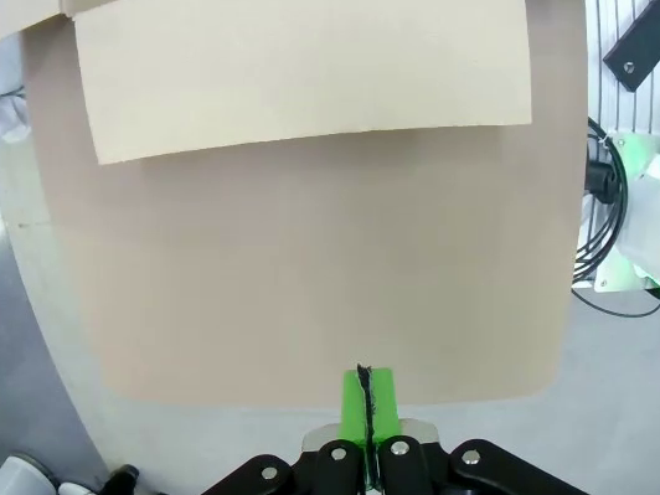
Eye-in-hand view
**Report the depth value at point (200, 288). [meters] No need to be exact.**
Around 0.49 meters.

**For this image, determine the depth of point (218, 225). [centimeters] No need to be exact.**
Around 46 centimeters.

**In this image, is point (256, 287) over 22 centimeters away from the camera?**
Yes.

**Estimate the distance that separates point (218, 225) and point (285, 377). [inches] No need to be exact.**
Around 8 inches.

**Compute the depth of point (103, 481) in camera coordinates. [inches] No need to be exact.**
Around 82 inches.

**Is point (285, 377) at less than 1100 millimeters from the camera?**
Yes.

